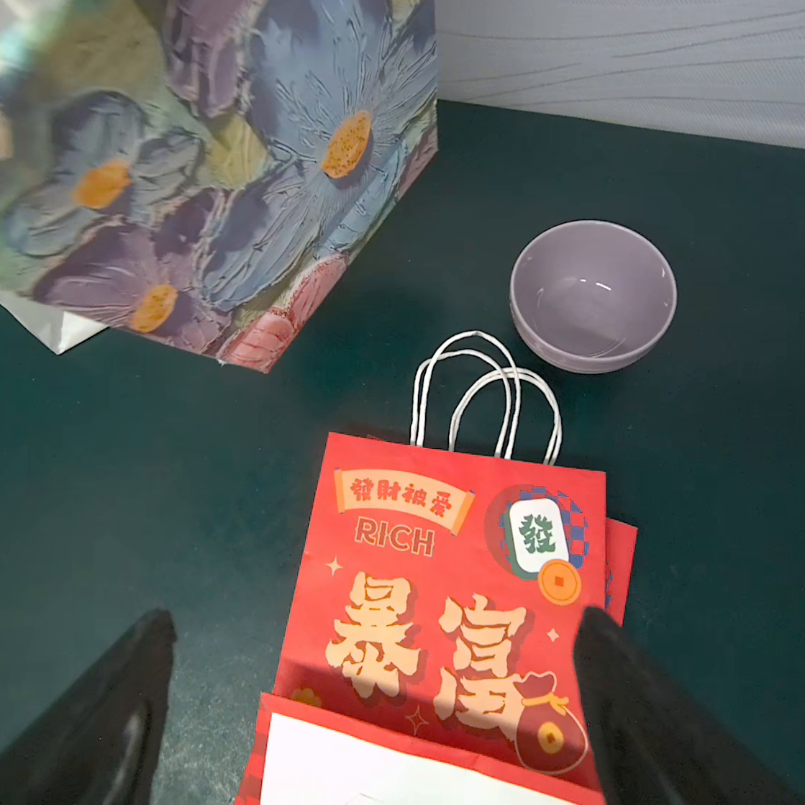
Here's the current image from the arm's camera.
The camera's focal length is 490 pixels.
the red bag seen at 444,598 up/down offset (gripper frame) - Down: 0.207 m.
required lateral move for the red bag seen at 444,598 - Right.
